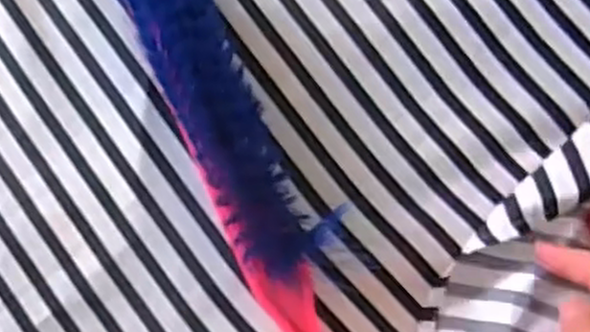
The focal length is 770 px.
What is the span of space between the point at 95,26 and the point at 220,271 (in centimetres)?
16.2

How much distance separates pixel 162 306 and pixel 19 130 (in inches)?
5.20

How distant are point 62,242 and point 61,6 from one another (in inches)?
5.53

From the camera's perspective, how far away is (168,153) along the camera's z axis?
0.439m

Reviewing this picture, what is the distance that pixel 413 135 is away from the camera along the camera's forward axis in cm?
44.8

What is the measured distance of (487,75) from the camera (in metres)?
0.459

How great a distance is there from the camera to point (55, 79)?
0.441m

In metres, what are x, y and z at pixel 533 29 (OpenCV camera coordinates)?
(0.134, -0.077, 0.461)

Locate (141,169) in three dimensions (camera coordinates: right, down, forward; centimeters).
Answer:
(-8.9, 0.2, 43.7)

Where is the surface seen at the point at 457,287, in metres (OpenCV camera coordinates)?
(0.088, 0.067, 0.434)

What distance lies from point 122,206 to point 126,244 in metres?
0.022

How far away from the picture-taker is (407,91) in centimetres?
45.5

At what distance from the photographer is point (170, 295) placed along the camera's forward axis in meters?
0.430

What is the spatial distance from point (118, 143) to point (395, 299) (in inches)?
7.10

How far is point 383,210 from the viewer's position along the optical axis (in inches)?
17.22

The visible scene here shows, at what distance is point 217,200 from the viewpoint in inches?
16.03

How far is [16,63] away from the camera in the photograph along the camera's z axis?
1.448 feet
